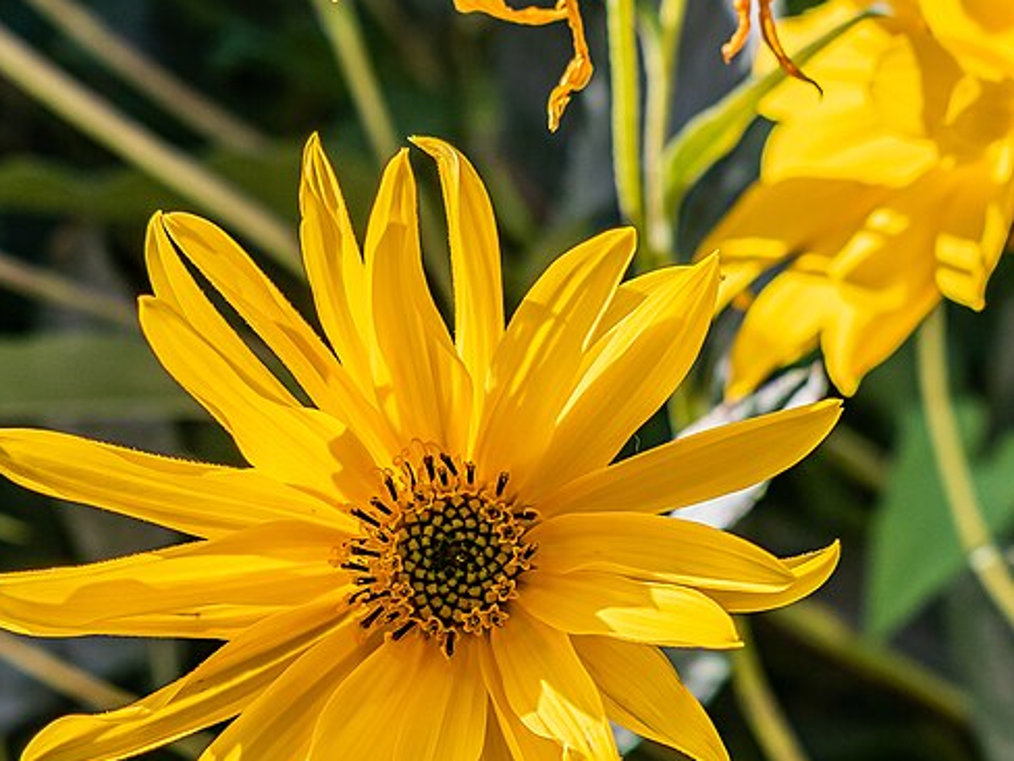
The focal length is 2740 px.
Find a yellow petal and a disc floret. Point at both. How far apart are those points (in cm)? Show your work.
Yellow petal: pixel (167, 585), depth ≈ 23.1 cm
Disc floret: pixel (437, 549), depth ≈ 25.2 cm
Gap in the image plane ≈ 2.3 cm
Depth gap = 25.2 - 23.1 = 2.1 cm
Distance = √(gap in the image plane² + depth gap²) = √(2.3² + 2.1²) = 3.1 cm
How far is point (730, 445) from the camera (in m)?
0.225
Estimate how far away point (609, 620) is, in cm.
22.7
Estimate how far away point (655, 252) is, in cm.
25.6
